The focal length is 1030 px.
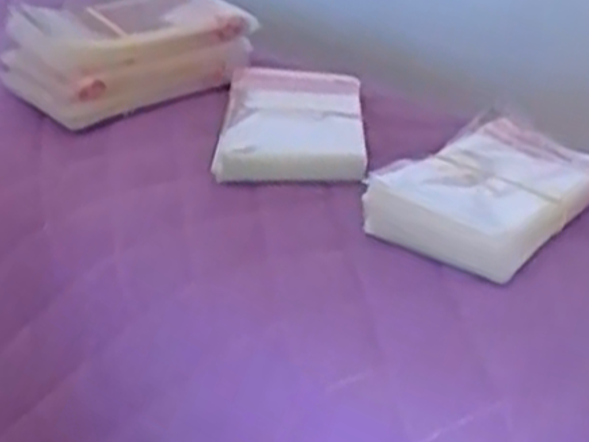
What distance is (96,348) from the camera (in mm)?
429

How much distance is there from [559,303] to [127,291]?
0.17 m

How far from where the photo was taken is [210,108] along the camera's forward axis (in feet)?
1.60

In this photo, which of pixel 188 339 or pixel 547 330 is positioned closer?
pixel 547 330

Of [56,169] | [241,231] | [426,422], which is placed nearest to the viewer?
[426,422]

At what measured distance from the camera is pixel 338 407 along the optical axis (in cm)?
35.5

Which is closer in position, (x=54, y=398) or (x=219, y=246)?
(x=219, y=246)

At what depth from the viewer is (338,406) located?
1.166ft

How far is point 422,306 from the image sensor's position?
375 millimetres

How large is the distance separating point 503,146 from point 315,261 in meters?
0.10

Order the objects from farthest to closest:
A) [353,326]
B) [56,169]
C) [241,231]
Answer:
[56,169] > [241,231] > [353,326]

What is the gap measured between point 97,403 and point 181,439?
5.2cm

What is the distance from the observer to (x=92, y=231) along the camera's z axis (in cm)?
44.6

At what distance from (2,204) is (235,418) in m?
0.17

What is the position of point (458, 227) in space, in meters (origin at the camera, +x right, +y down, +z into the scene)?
(0.059, 0.002, 0.374)

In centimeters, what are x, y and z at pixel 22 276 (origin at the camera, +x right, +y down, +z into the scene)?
(-12.3, 2.5, 46.4)

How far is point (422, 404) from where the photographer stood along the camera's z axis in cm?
34.0

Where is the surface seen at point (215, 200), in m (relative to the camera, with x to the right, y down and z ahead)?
(-0.033, -0.008, 0.432)

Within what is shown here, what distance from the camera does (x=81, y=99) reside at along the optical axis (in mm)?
481

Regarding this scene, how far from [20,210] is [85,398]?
93 mm

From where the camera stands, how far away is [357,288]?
1.271ft

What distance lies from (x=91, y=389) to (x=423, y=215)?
16.2cm

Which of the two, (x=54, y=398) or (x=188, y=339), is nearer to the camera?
(x=188, y=339)
